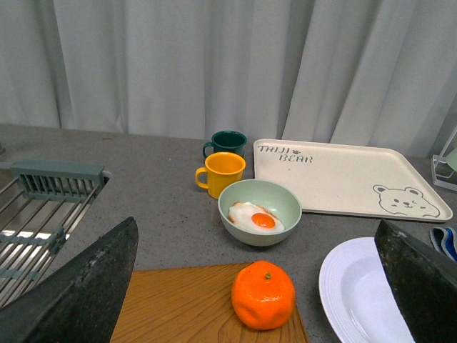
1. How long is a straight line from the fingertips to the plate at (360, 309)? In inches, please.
about 14.1 inches
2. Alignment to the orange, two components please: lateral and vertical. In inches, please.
right: 1.1 inches and down: 8.0 inches
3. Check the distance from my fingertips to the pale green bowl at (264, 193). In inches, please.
about 16.5 inches
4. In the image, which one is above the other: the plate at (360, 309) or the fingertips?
the fingertips
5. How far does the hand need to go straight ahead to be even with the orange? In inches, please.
about 5.3 inches
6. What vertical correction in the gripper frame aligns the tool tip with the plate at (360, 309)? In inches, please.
down: 10.8 inches
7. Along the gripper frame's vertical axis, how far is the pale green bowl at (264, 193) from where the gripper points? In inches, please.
down: 8.6 inches
